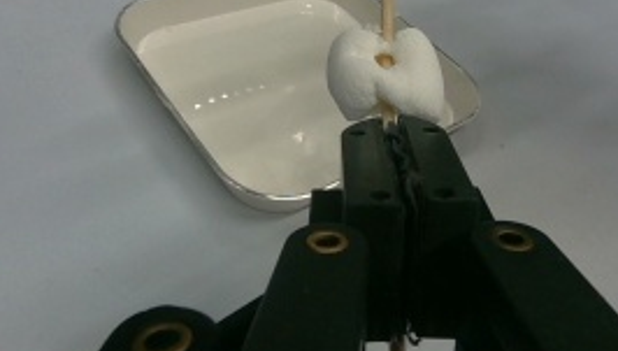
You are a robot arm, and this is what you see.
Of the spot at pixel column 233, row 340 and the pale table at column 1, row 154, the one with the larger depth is the pale table at column 1, row 154.
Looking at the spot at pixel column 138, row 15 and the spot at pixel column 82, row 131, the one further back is the spot at pixel column 138, row 15.
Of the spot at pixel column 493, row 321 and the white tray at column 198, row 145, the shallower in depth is the spot at pixel column 493, row 321.
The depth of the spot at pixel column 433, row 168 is 8.6 cm.
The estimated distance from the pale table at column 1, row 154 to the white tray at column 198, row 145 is 7.9 cm.
